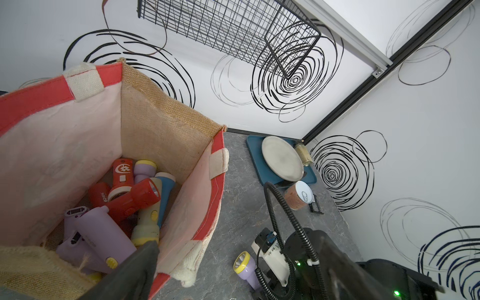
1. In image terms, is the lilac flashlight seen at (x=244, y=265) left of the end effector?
Nope.
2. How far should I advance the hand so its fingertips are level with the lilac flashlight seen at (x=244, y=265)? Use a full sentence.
The axial distance from the jaws to the lilac flashlight seen at (x=244, y=265) is 15.8cm.
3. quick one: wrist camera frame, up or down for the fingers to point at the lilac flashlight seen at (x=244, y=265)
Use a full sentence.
In this camera frame, the fingers aim at the lilac flashlight seen at (x=244, y=265) once they move down.
